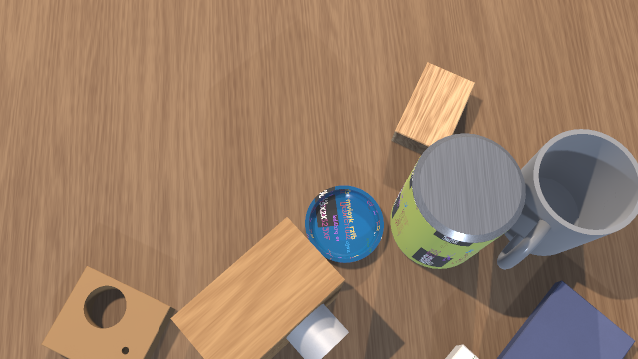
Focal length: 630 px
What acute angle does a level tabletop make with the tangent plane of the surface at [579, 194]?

88°.

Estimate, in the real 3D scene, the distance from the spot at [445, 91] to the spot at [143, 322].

30 centimetres.

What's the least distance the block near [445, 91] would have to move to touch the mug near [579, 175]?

6 centimetres.

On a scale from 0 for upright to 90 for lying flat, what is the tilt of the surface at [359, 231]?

90°.

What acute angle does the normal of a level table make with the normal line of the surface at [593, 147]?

89°.

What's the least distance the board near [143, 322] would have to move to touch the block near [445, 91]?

22 centimetres.

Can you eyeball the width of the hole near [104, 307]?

3 centimetres.

